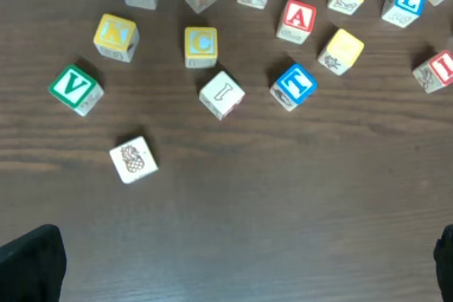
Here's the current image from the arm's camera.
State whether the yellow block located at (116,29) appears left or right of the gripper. Left
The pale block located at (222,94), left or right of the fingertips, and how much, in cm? Left 2.2cm
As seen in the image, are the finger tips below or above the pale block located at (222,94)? Below
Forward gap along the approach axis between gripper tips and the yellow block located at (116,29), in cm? 27.4cm
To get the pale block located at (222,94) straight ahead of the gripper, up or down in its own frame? Down
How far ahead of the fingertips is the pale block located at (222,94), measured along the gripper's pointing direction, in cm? 25.0cm
